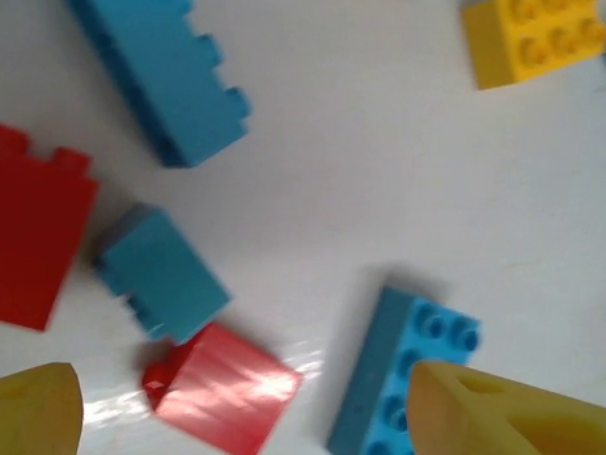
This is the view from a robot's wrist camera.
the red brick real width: 4.1cm
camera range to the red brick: 15.4cm
